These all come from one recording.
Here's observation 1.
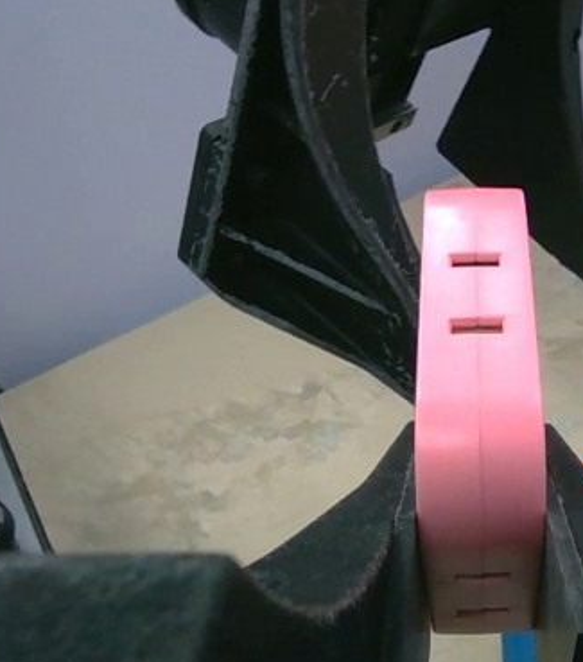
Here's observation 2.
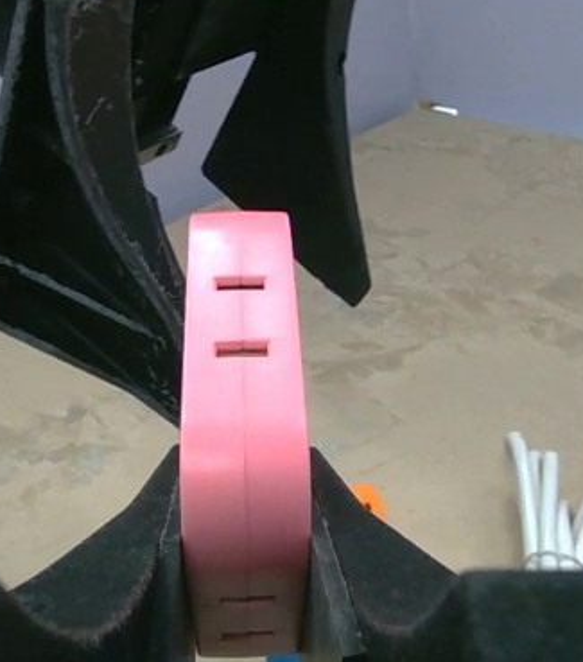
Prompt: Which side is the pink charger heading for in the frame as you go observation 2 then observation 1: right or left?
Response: Right.

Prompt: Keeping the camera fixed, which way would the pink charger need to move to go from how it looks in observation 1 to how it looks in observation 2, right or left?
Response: Left.

